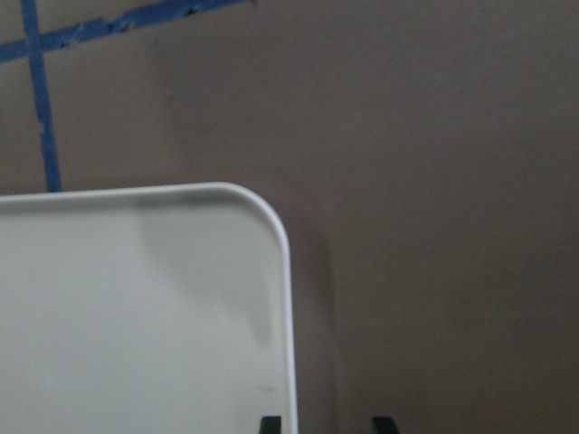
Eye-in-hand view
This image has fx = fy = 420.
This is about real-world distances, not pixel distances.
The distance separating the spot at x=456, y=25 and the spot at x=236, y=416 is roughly 0.210 m.
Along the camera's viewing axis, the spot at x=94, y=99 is 0.225 m out.
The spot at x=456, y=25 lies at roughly 0.174 m from the camera.
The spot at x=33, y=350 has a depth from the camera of 0.248 m.
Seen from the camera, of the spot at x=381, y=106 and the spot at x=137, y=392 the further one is the spot at x=137, y=392.
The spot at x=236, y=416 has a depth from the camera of 0.214 m.
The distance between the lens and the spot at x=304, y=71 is 0.193 m.
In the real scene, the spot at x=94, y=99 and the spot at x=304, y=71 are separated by 0.117 m, point to point.
